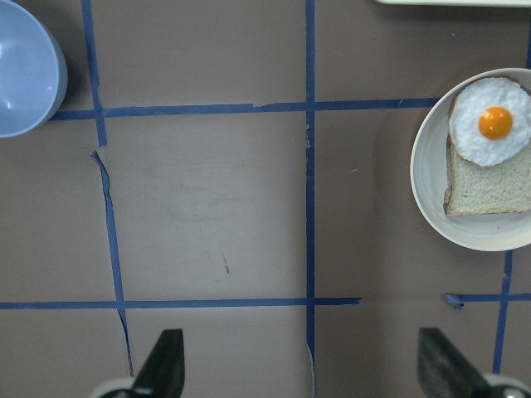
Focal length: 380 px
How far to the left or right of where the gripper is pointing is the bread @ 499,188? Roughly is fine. 25 centimetres right
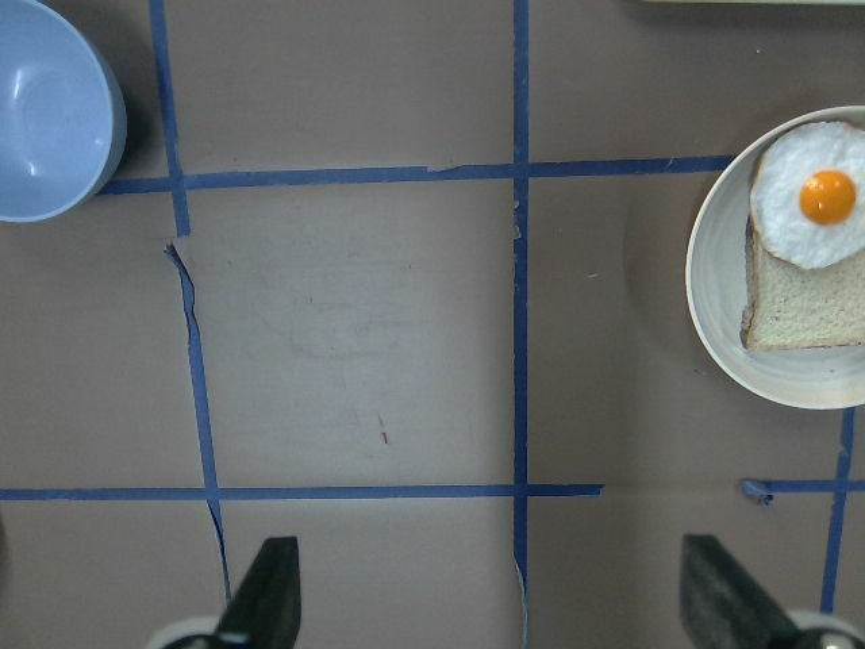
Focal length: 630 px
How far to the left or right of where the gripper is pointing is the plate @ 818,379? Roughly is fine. 26 centimetres right
